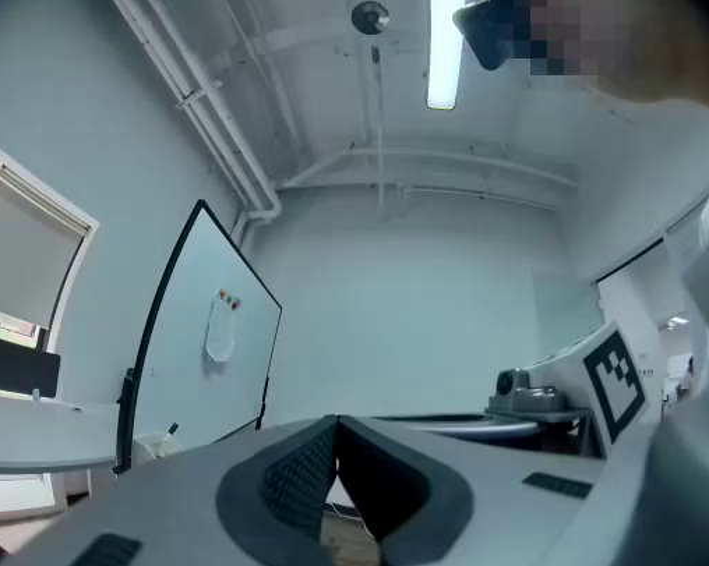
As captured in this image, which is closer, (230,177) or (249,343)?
(249,343)

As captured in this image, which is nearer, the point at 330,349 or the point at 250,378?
the point at 250,378

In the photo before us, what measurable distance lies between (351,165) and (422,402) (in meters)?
2.68

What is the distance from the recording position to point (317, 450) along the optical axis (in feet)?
0.25

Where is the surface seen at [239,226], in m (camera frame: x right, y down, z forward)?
(-1.215, -0.637, 2.062)

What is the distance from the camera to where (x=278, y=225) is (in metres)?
2.60

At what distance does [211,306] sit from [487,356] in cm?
211.9

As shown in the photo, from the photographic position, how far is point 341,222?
2531mm

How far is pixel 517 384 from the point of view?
0.413ft

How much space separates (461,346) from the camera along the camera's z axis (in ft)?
5.79

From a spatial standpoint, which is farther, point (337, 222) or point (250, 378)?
point (337, 222)

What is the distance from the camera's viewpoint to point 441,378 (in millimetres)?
1649

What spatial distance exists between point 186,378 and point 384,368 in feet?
4.95

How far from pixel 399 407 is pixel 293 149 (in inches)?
117.52

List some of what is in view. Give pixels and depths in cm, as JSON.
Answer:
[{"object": "marker", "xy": [172, 430], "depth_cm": 40.7}]

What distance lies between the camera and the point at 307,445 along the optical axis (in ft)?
0.23

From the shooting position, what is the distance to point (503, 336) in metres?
1.78

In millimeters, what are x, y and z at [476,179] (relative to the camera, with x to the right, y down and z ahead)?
(1410, -1223, 2218)
